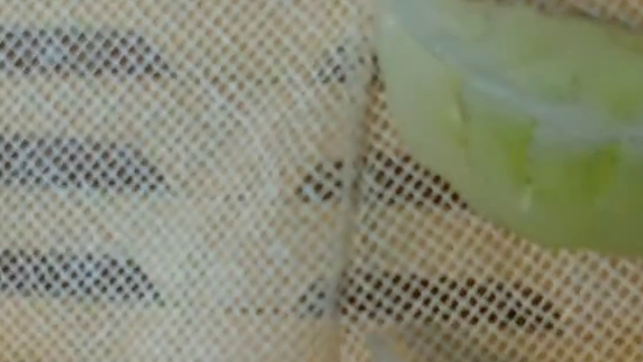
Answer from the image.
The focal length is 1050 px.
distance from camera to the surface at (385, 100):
11.7cm
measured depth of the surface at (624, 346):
11.2cm
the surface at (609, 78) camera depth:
10.0cm
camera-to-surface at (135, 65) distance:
12.5cm
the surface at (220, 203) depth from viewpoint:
12.3cm
